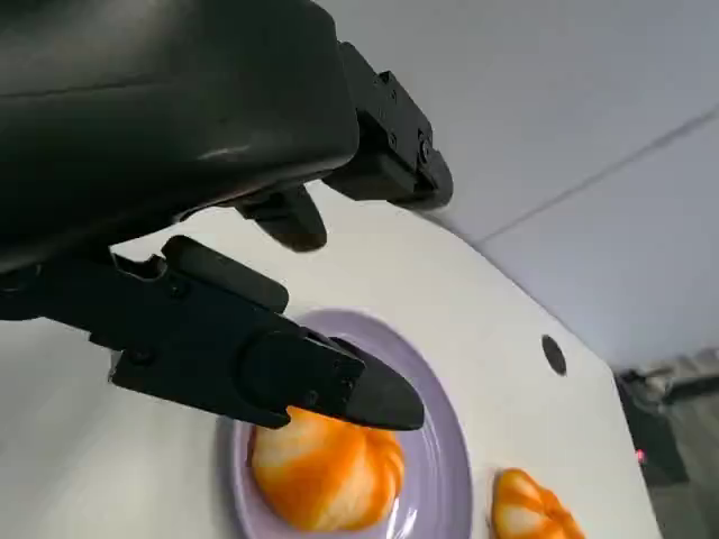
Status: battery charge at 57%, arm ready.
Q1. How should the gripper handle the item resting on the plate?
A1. Grasp it gently, without squeezing.

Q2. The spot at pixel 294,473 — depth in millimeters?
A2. It's about 234 mm away.

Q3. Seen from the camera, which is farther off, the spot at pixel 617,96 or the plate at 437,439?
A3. Looks like the spot at pixel 617,96.

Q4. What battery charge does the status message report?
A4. 57%

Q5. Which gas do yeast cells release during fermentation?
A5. Yeast cells release carbon dioxide during fermentation.

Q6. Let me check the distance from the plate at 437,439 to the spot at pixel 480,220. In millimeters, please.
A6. About 299 mm.

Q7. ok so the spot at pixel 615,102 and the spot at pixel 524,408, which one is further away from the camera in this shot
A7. The spot at pixel 524,408 is more distant.

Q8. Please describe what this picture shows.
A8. A black robotic gripper is positioned above a white table, on which there is a purple plate holding an orange and cream bread-like item, with a similar item lying nearby.

